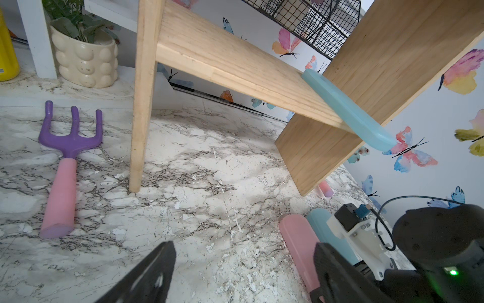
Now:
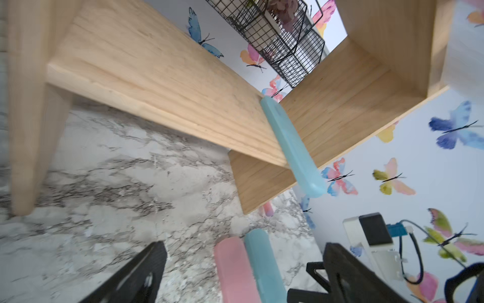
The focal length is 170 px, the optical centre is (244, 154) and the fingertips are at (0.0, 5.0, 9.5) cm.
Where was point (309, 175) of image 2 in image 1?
[372, 127]
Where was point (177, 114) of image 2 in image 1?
[238, 76]
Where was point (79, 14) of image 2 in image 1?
[162, 20]
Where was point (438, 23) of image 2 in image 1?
out of view
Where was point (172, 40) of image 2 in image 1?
[220, 34]
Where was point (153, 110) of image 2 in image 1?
[221, 73]
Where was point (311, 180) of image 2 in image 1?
[376, 131]
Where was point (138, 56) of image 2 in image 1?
[202, 42]
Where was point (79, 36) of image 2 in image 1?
[167, 31]
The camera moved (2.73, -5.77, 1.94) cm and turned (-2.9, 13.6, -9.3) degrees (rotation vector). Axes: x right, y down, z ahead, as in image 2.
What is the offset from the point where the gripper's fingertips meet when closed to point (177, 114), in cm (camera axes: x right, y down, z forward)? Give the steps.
Match in image 1: (238, 76)
Lens distortion: small
Without the rotation = (238, 76) rotated by (2.9, -13.6, 9.3) degrees = (210, 60)
Parallax in y = 60 - 114 = -54 px
Pixels from centre = 60 - 154 = -94 px
Depth = (focal length × move down - pixels from centre × move ahead) / parallax = (170 × (-5.77) - (-94) × 1.94) / (-54) = (-980.9 - (-182.36)) / (-54) = -798.54 / (-54) = 14.8 cm
Right of the camera ≈ -5.9 cm
Down from the camera ≈ -3.2 cm
Offset = (right, down, depth) - fingertips = (-5.9, -3.2, 14.8) - (0.0, 5.0, 9.5) = (-5.9, -8.2, 5.3) cm
Between the fingers? no
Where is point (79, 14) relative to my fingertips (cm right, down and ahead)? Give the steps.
Match in image 1: (162, 20)
Lens distortion: small
Without the rotation = (162, 20) rotated by (2.9, -13.6, 9.3) degrees = (129, -34)
Parallax in x = 129 - 79 = 50 px
Pixels from centre = 129 - 244 = -115 px
Depth = (focal length × move right - pixels from centre × move ahead) / parallax = (170 × 2.73 - (-115) × 1.94) / 50 = (464.1 - (-223.1)) / 50 = 687.2 / 50 = 13.7 cm
Right of the camera ≈ -13.3 cm
Down from the camera ≈ -10.6 cm
Offset = (right, down, depth) - fingertips = (-13.3, -10.6, 13.7) - (0.0, 5.0, 9.5) = (-13.3, -15.6, 4.2) cm
Between the fingers? no
